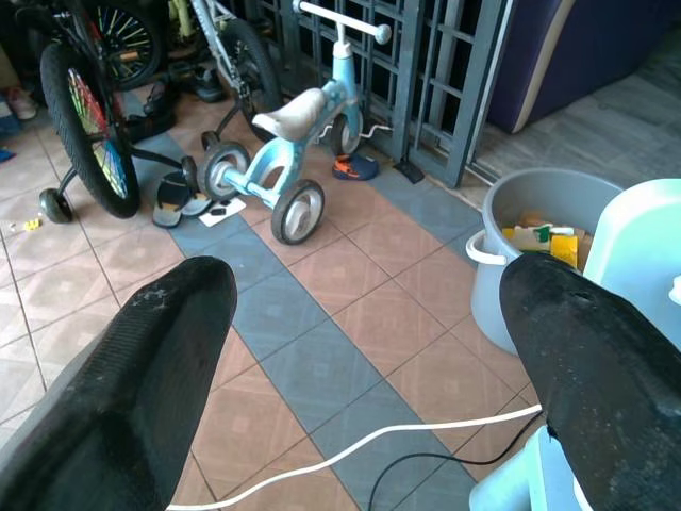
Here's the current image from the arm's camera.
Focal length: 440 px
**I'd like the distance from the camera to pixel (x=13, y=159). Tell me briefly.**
Somewhere near 138.9 centimeters.

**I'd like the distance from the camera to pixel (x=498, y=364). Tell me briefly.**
Somewhere near 91.9 centimeters.

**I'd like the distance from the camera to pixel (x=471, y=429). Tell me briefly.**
Somewhere near 83.5 centimeters.

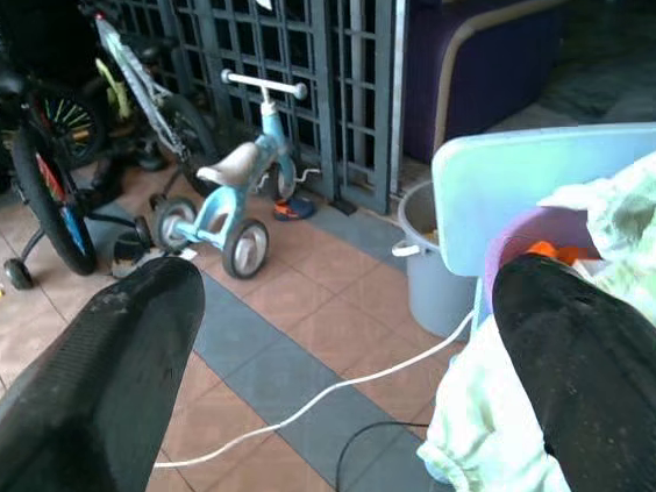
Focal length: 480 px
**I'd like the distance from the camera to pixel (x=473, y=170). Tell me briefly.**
Somewhere near 56.6 centimeters.

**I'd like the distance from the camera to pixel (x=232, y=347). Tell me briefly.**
Somewhere near 116.6 centimeters.

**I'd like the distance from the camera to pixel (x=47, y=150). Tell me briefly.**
Somewhere near 135.9 centimeters.

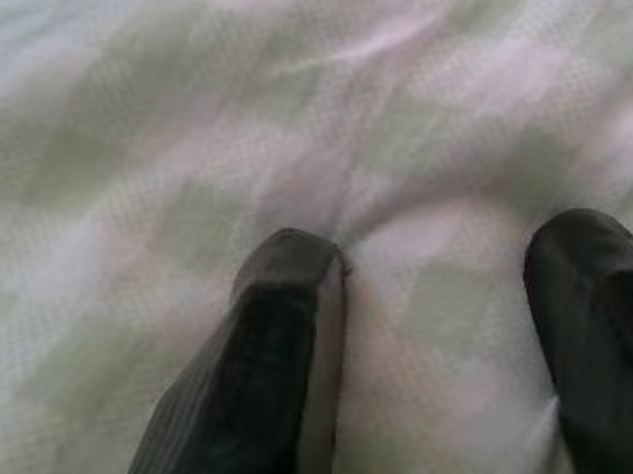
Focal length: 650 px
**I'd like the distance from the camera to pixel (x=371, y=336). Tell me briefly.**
Somewhere near 8.9 centimeters.

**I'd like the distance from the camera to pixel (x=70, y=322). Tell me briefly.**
Somewhere near 8.7 centimeters.

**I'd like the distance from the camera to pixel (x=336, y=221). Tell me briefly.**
Somewhere near 9.5 centimeters.

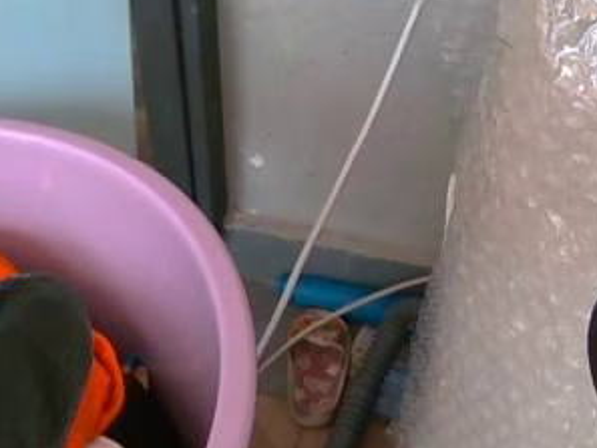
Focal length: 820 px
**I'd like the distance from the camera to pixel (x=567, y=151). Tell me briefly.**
Somewhere near 24.9 centimeters.

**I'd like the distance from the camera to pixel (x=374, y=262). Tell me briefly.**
Somewhere near 101.1 centimeters.

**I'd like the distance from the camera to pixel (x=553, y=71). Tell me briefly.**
Somewhere near 24.2 centimeters.

